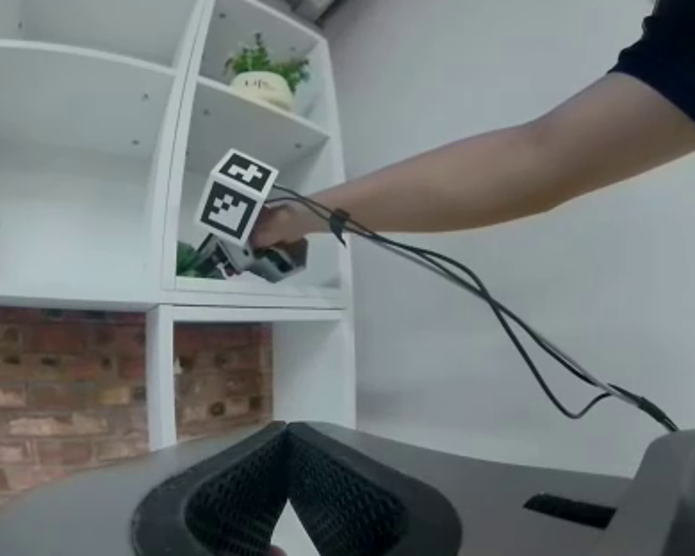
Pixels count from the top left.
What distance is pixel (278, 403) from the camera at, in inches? I'd say 21.6 inches.
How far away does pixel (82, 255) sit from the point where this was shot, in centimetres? It's 33.2 centimetres away.
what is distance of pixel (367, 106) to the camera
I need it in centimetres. Approximately 90.8 centimetres.
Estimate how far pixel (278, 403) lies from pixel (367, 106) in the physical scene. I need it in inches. It comes to 39.3 inches.
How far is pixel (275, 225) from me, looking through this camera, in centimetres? Around 32.8 centimetres.
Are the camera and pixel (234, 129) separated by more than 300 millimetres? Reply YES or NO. YES.
